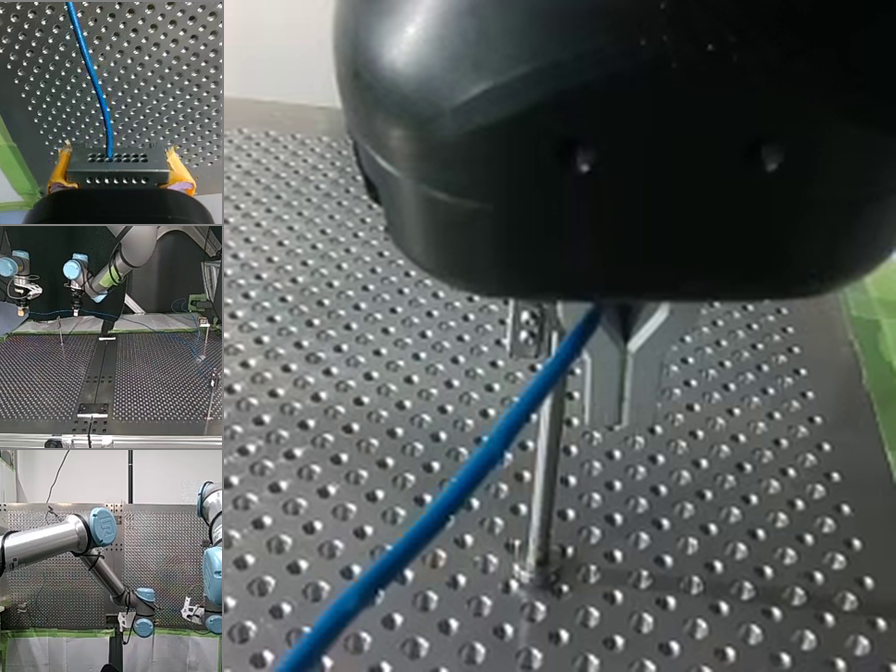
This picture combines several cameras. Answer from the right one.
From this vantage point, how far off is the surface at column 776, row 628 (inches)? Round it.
12 in
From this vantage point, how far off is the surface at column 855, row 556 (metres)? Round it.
0.35 m
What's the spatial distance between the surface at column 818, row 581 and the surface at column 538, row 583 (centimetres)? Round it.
11 cm
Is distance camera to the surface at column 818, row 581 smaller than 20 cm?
No
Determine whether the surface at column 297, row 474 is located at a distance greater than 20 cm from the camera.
Yes
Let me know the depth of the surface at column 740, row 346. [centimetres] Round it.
47 cm
